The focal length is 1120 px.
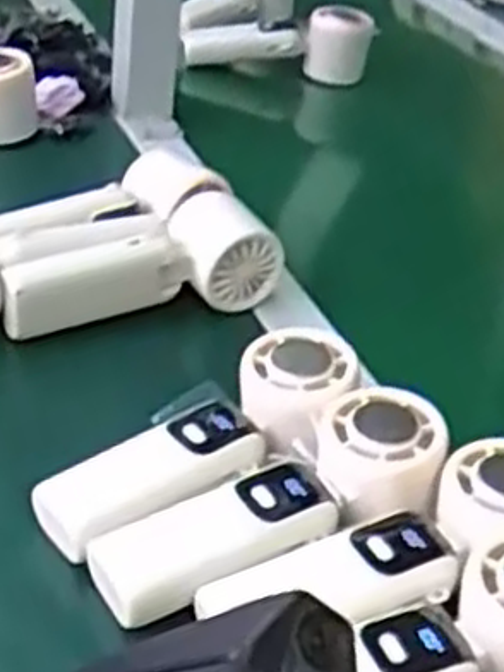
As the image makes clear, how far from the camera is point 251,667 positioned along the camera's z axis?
0.671 feet

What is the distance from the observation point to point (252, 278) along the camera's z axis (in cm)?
66.3

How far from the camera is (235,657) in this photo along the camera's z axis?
8.08 inches

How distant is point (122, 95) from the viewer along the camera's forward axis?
92.2 centimetres

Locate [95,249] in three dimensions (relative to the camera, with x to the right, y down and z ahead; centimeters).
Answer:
(-9.0, -4.9, 63.5)

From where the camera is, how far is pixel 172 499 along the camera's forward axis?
49.0 cm

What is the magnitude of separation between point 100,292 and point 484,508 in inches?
10.47

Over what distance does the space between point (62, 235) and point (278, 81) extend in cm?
47.6

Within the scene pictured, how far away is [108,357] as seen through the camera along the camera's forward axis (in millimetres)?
639

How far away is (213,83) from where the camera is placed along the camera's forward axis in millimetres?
1059

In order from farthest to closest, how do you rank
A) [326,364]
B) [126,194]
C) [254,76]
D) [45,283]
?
[254,76] > [126,194] > [45,283] > [326,364]

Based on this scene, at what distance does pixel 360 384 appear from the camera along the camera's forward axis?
0.529 metres

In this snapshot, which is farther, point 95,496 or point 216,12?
point 216,12

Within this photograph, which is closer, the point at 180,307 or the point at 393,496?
the point at 393,496

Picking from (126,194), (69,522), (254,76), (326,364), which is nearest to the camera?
(69,522)

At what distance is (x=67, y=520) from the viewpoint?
0.475 metres

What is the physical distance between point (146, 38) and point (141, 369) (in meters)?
0.377

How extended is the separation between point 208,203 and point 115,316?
89 millimetres

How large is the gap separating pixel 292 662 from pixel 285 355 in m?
0.333

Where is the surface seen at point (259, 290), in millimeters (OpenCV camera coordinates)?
(4, -27, 671)

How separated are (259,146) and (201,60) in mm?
129

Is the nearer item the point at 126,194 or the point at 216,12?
the point at 126,194

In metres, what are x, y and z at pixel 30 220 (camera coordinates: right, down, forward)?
(-0.131, -0.068, 0.656)
